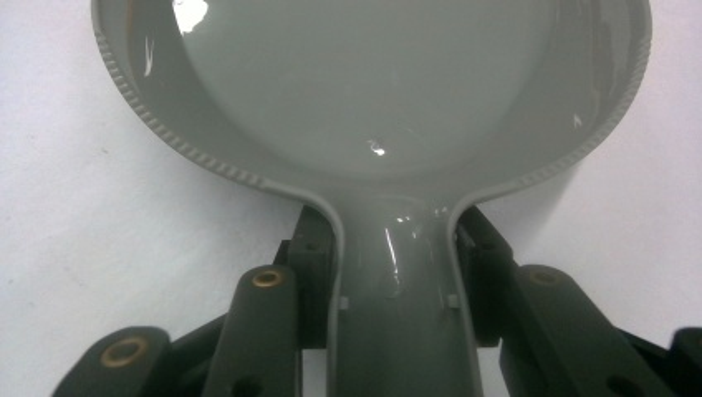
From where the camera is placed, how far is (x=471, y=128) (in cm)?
12.6

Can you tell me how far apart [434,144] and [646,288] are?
0.11m

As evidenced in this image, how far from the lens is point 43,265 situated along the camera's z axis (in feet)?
0.43

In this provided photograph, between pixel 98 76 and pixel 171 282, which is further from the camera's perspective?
pixel 98 76

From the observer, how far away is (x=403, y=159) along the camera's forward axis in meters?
0.12

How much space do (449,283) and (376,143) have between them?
0.202 feet

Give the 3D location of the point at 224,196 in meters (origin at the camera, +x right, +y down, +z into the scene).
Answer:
(-0.051, -0.001, 0.143)

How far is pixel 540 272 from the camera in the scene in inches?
2.77

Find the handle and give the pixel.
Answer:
[398, 316]

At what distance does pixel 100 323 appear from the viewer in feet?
0.42

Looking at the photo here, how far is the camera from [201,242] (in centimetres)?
13.7

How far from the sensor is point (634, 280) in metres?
0.14

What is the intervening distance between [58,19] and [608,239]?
0.842 ft

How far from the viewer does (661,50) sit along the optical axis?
0.574ft

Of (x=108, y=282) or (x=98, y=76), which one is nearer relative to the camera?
(x=108, y=282)

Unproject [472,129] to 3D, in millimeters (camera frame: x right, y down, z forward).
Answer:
(42, -24, 125)
